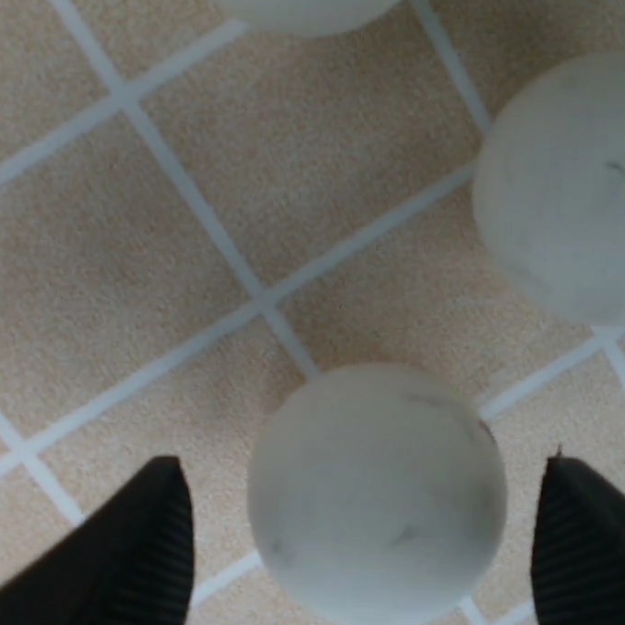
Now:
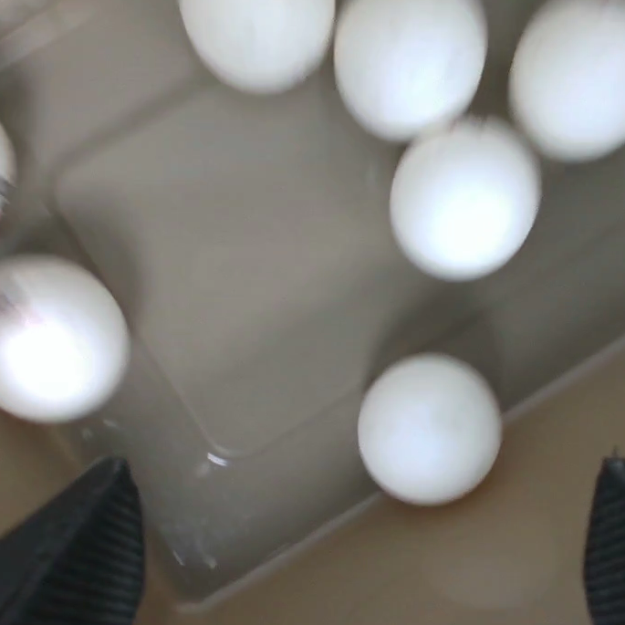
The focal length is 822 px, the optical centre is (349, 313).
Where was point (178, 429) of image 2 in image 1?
out of view
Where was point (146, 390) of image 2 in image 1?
out of view
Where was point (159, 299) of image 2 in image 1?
out of view
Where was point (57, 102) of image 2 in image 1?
out of view
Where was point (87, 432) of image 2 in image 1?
out of view
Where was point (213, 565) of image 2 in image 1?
out of view
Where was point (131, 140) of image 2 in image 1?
out of view
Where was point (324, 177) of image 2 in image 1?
out of view
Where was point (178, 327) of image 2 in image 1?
out of view
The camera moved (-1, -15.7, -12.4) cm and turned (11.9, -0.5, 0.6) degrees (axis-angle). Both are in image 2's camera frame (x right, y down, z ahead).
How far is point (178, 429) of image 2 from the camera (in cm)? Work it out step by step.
In image 1: out of view, so can't triangulate
Estimated depth ≈ 25.1 cm
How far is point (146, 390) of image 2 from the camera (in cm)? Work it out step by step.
In image 1: out of view, so can't triangulate
Estimated depth ≈ 24.9 cm
